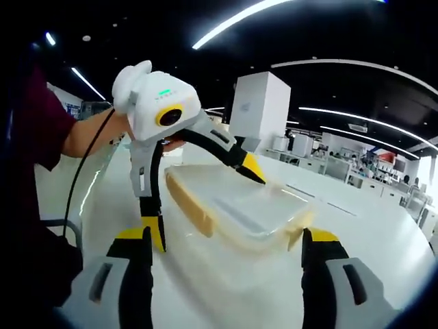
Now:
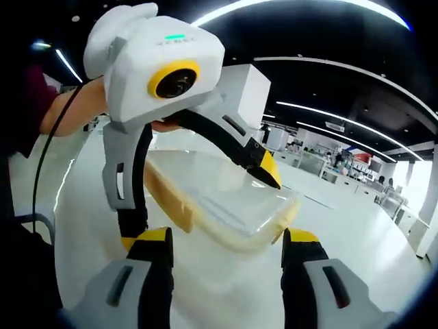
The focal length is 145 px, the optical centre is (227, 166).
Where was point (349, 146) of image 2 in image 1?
[373, 146]
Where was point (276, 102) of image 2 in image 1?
[299, 108]
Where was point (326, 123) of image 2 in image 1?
[349, 124]
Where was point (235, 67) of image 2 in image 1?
[255, 76]
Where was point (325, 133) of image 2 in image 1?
[349, 136]
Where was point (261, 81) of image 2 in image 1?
[281, 88]
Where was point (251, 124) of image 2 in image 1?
[275, 132]
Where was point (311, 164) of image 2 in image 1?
[336, 169]
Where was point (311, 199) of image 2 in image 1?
[334, 205]
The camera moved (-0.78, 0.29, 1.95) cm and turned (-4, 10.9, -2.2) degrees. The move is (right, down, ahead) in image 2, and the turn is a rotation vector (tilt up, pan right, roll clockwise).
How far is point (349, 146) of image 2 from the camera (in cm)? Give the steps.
In image 1: (373, 146)
Lens distortion: too large to triangulate
Estimated depth ≈ 446.2 cm
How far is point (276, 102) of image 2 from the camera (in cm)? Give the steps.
In image 1: (299, 108)
Lens distortion: too large to triangulate
Estimated depth ≈ 476.7 cm
